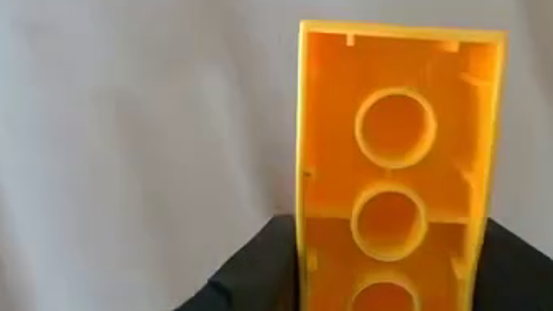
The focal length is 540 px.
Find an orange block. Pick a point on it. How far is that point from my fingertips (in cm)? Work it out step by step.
Where the fingertips would meet: at (378, 242), depth: about 11.0 cm
Orange block: at (400, 84), depth: about 8.7 cm
Forward = object depth - fingertip depth = 8.7 - 11.0 = -2.3 cm
Right of the fingertips: about 0.2 cm
Down from the fingertips: about -3.0 cm
Total distance = sqrt(forward^2 + right^2 + down^2) = sqrt((-2.3)^2 + 0.2^2 + (-3.0)^2) = 3.8 cm
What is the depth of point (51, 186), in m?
0.178
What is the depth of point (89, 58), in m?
0.174
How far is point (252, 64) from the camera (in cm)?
17.2
